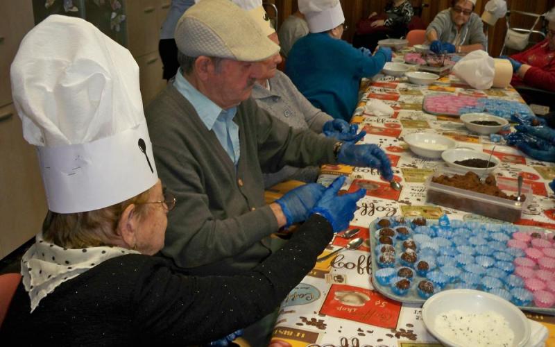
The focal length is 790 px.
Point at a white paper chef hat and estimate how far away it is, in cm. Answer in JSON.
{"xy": [82, 115], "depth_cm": 134.5}
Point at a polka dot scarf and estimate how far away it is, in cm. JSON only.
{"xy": [59, 266], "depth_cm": 136.7}
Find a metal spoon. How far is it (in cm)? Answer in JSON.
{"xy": [349, 246], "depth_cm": 172.6}
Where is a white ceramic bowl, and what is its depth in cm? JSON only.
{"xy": [469, 155], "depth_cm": 216.4}
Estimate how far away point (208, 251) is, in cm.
170.2
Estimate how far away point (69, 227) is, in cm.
140.9
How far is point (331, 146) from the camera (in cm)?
216.7
